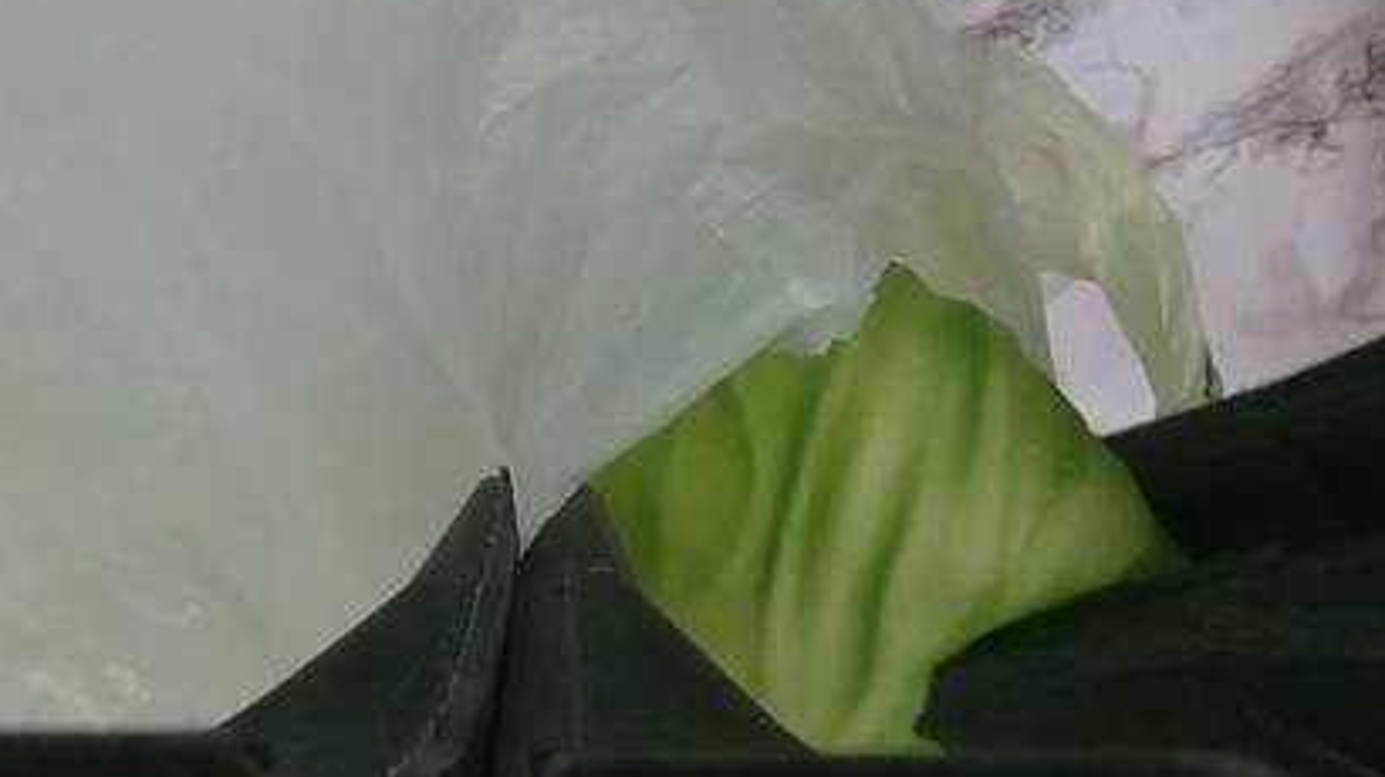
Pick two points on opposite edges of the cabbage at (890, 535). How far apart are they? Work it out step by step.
Actual span ≈ 4.0 cm
Edges: (763, 355), (966, 642)
Span in the image = √((966 - 763)² + (642 - 355)²) = 352 px
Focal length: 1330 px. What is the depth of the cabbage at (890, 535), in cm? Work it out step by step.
Distance = focal length · actual span / span in the image = 1330 · 4.0 / 352 = 15.1 cm
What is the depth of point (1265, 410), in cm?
15.2
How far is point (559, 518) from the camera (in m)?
0.127
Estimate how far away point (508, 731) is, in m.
0.086
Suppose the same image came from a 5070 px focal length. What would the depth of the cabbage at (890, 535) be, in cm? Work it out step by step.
Distance = focal length · actual span / span in the image = 5070 · 4.0 / 352 = 57.6 cm
